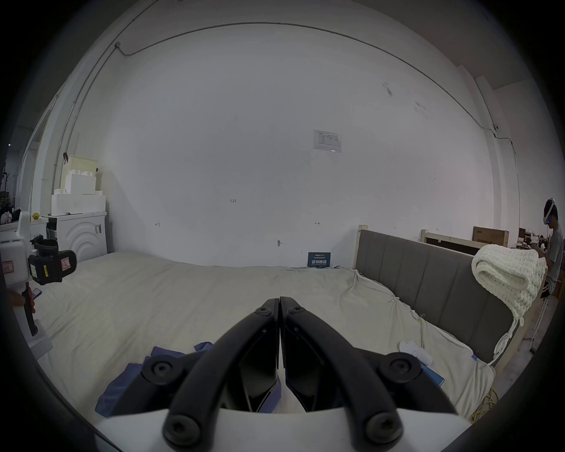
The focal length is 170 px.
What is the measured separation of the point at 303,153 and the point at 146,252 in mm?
1511

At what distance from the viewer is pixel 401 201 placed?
4.115 feet

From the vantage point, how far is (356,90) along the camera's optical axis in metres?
1.114

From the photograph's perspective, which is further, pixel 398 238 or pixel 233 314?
pixel 398 238

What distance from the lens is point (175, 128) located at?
103.0cm

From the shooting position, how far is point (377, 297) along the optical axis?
68.0 centimetres

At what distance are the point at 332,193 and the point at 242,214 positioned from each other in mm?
678

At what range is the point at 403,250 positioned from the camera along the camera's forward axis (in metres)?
0.675

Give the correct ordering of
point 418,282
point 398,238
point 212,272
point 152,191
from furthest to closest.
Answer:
point 152,191 → point 212,272 → point 398,238 → point 418,282

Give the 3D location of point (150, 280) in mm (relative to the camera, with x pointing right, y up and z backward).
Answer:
(-720, -295, -694)

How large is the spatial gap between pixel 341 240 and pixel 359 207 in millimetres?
299

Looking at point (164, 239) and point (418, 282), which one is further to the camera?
point (164, 239)

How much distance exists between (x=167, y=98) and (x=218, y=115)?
62.7 centimetres

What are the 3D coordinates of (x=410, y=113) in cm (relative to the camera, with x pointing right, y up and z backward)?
(136.8, 121.2, -116.9)

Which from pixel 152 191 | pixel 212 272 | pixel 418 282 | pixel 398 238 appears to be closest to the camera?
pixel 418 282

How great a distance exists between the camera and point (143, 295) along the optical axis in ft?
1.787

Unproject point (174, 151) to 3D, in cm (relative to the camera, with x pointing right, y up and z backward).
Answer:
(-85.4, 58.8, -105.4)

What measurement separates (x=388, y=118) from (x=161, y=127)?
2.047 m

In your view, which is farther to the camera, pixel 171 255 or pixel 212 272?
pixel 171 255

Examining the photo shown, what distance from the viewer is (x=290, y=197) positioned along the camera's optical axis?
1173 millimetres

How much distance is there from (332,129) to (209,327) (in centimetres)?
145.1

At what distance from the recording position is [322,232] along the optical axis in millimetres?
1219

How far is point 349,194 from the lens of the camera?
47.58 inches
